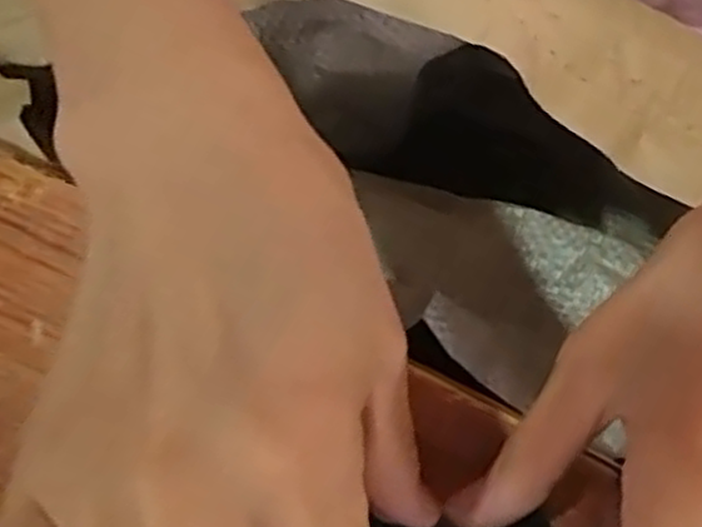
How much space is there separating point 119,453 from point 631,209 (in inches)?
10.88

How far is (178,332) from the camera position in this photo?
0.173 meters

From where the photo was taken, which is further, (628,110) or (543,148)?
(543,148)

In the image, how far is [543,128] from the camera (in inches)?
14.73

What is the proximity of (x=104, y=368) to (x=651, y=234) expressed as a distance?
27.2cm

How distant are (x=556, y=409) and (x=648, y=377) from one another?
1.20 inches

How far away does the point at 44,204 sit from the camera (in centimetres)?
27.0

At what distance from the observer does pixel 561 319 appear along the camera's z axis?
0.347 m

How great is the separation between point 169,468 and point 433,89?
24.3 cm

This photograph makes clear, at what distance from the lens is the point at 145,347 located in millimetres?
174

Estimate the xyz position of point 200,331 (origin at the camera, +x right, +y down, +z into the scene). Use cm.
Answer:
(-2.6, 1.2, 17.1)

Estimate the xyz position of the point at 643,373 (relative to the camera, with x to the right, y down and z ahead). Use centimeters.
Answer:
(6.5, 2.5, 17.9)

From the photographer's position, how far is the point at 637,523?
0.557ft

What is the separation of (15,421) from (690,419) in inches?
7.09

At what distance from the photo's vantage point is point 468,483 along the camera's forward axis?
222 mm

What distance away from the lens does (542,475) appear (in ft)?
0.670

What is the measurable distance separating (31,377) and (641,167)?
182mm

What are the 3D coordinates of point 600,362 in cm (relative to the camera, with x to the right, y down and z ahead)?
(5.9, 2.3, 19.2)

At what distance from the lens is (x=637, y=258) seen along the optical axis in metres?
0.337
